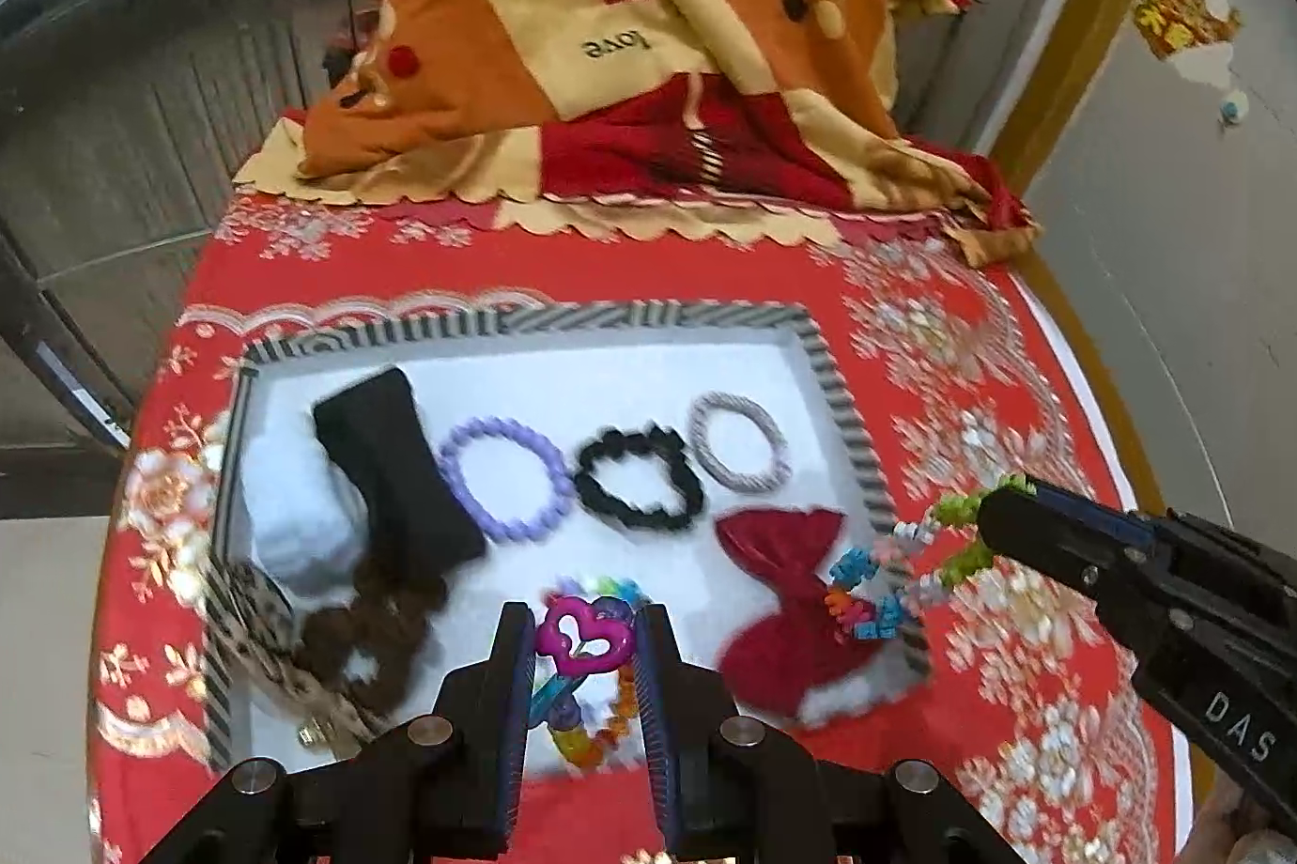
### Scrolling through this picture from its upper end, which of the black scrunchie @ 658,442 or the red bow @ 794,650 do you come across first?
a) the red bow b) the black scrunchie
b) the black scrunchie

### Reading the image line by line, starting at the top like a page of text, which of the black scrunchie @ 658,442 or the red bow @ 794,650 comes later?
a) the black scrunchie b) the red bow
b) the red bow

